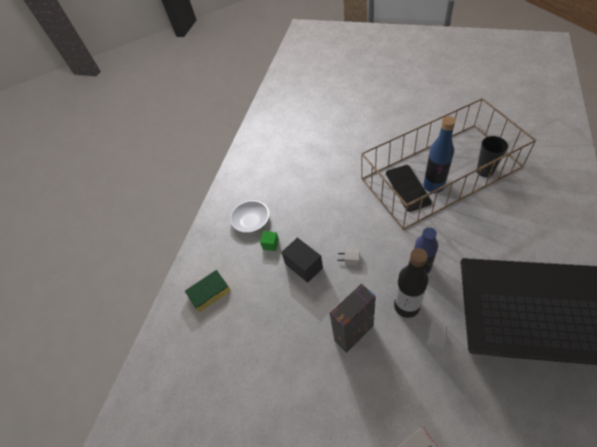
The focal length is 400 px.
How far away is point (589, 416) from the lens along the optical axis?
717mm

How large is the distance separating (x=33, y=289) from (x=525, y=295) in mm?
2320

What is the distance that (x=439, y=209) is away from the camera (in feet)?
3.359

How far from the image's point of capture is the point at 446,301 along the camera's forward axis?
34.85 inches

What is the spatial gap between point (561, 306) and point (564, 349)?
98 millimetres

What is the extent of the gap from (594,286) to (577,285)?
0.123 feet

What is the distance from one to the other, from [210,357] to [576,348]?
0.775m

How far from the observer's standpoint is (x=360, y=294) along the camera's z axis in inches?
29.58

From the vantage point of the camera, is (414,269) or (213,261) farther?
(213,261)

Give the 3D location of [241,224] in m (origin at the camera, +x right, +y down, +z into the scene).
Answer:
(-0.153, 0.003, 1.082)

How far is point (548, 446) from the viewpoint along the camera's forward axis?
2.300 ft

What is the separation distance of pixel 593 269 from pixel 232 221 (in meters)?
0.888

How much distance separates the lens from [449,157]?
953 millimetres

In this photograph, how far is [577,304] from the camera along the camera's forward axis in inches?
32.53

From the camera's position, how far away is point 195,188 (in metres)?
2.456

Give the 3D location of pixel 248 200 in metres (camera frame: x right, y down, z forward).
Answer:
(-0.137, -0.062, 1.101)

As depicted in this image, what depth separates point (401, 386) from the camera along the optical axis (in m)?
0.798

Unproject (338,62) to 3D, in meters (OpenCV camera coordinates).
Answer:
(0.150, -0.597, 1.460)

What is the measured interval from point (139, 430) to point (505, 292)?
32.71 inches
